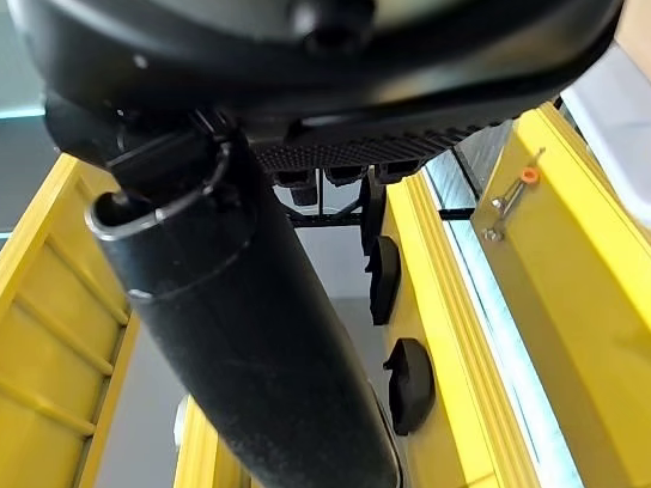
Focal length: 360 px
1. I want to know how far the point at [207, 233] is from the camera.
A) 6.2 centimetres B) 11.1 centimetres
A
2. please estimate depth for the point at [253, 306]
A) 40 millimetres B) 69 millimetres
B
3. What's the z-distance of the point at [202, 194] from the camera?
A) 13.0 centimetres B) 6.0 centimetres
B
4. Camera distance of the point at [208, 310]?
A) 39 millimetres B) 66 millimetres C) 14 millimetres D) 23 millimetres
B
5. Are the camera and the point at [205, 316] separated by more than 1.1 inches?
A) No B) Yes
B
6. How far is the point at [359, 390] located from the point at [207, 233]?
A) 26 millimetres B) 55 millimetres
B
